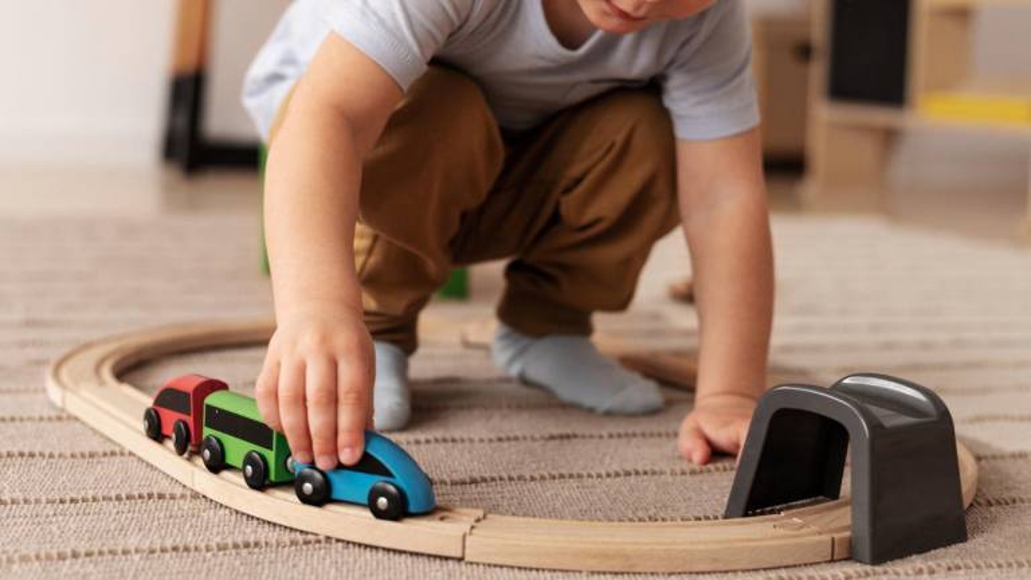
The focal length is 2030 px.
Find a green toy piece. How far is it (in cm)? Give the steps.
Pixel: (243, 441)
Edge pixels: (204, 399), (283, 482)
Size in pixels = √((283 − 204)² + (482 − 399)²) = 115 px
Physical size ≈ 6.8 cm
Depth = focal length × physical size / size in pixels = 2030 × 6.8 / 115 = 120.0 cm
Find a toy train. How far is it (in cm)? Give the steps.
Pixel: (270, 450)
Edge pixels: (149, 407), (434, 504)
Size in pixels = √((434 − 149)² + (504 − 407)²) = 301 px
Physical size ≈ 17.6 cm
Depth = focal length × physical size / size in pixels = 2030 × 17.6 / 301 = 118.7 cm
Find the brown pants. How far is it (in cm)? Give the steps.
Pixel: (513, 207)
Edge pixels: (357, 228), (674, 183)
Size in pixels = √((674 − 357)² + (228 − 183)²) = 320 px
Physical size ≈ 23.9 cm
Depth = focal length × physical size / size in pixels = 2030 × 23.9 / 320 = 151.6 cm
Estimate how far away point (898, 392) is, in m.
1.178
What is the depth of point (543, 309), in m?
1.626
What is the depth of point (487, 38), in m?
1.417
